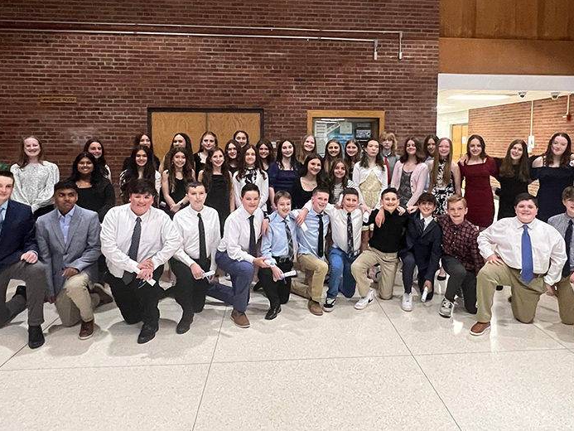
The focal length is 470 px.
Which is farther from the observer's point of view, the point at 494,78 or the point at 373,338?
the point at 494,78

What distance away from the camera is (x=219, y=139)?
8.69 metres

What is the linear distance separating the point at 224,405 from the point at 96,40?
7578 mm

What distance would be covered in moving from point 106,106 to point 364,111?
15.4 feet

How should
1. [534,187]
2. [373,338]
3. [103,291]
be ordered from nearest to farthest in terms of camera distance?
[373,338], [103,291], [534,187]

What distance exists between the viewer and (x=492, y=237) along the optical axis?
4.11 m

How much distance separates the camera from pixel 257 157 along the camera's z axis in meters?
5.43

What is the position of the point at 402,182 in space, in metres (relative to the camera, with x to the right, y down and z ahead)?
(1.37, -0.38, 5.47)

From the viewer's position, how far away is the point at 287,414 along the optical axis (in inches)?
106

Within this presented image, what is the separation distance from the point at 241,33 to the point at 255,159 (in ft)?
13.6

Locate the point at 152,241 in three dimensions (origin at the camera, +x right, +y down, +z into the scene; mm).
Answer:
(-1128, 220, 4013)

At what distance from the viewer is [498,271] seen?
3.93 metres

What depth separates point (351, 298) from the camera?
486 centimetres

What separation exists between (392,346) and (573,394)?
1.24 m

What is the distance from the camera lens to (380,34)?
28.5 ft

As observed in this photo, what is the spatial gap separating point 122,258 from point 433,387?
2554 millimetres

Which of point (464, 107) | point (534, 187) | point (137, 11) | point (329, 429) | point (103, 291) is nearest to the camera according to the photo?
point (329, 429)

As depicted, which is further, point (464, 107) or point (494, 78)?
point (464, 107)

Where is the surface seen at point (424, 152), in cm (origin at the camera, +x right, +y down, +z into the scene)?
(162, -74, 546)

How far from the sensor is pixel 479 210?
16.7 feet

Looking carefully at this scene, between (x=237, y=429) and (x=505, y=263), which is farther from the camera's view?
(x=505, y=263)

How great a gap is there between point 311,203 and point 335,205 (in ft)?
0.87

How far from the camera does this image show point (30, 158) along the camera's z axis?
520cm
